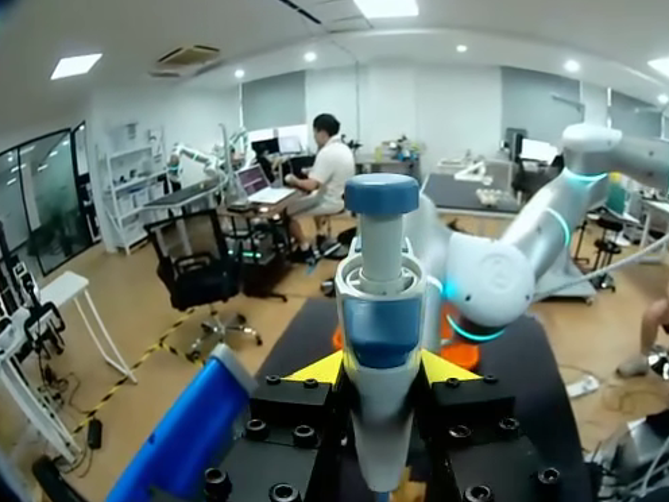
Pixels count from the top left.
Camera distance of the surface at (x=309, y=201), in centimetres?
263
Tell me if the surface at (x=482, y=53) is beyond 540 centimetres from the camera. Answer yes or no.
No.
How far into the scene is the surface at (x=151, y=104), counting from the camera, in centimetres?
362
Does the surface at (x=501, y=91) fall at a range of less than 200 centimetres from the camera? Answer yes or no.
No.
